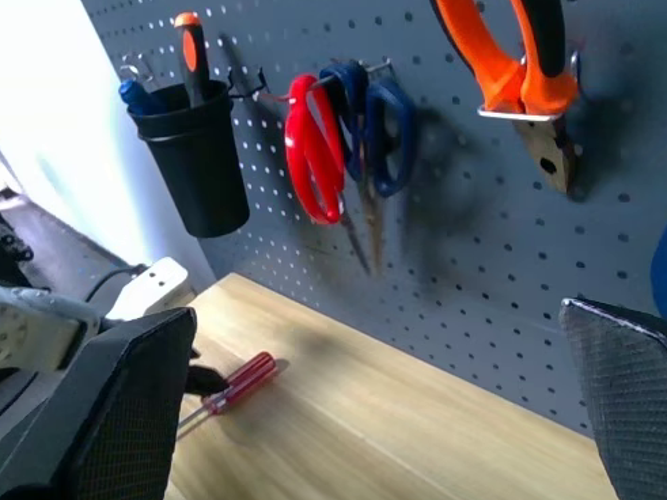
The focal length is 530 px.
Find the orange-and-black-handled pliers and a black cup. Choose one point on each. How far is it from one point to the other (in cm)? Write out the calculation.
Orange-and-black-handled pliers: at (538, 86), depth ≈ 22.2 cm
Black cup: at (192, 143), depth ≈ 41.3 cm
Difference in the image plane ≈ 19.6 cm
Depth difference = 41.3 - 22.2 = 19.1 cm
Distance = √(difference in the image plane² + depth difference²) = √(19.6² + 19.1²) = 27.4 cm
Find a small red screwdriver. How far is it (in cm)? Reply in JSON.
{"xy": [261, 367], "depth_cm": 56.5}
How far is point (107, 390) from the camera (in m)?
0.07
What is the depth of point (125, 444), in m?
0.07
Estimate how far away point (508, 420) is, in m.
0.44
